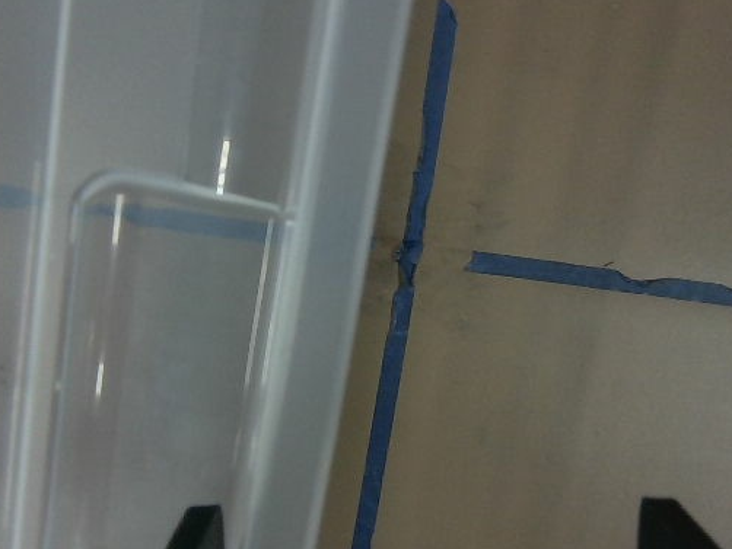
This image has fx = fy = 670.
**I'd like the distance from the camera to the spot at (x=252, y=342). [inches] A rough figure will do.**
The camera is 13 in from the spot at (x=252, y=342).

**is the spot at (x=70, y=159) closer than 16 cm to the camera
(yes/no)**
No.

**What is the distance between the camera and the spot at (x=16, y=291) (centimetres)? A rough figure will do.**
31 cm from the camera.

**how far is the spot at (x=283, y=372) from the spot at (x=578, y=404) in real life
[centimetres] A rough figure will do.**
Just about 15 cm.

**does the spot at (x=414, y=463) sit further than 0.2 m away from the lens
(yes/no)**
Yes.

